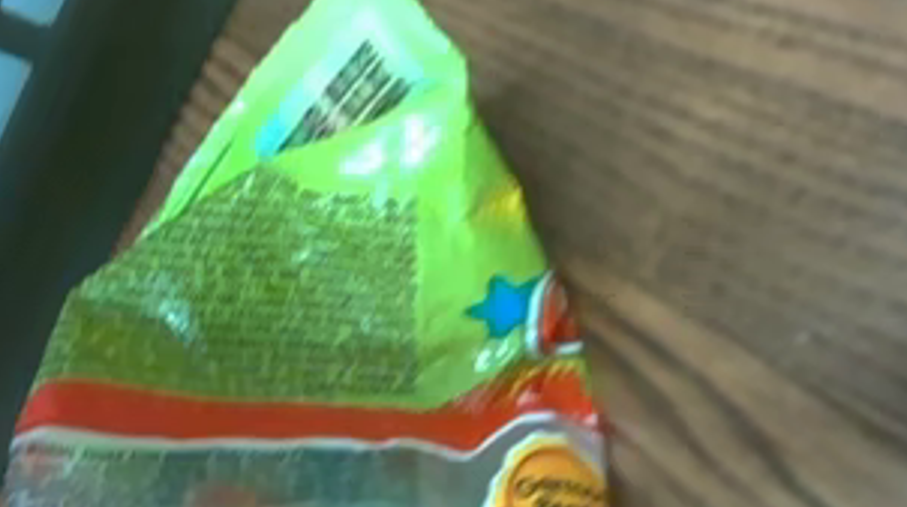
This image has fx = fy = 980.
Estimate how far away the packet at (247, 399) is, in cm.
14.9
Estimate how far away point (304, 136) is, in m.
0.152
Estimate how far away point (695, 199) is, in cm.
16.1
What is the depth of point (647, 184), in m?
0.168
